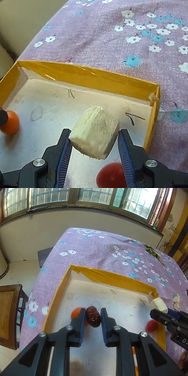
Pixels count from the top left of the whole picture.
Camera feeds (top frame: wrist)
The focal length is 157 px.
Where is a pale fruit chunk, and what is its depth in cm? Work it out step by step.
Location: (94, 132)
Endpoints: (77, 121), (114, 142)
Size in pixels = √((114 - 77)² + (142 - 121)²) = 43 px
Actual size ≈ 3.0 cm
Depth = focal length · actual size / size in pixels = 157 · 3.0 / 43 = 11.0 cm
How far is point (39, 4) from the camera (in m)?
1.179
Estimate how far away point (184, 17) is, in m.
0.262
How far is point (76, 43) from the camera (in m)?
0.290
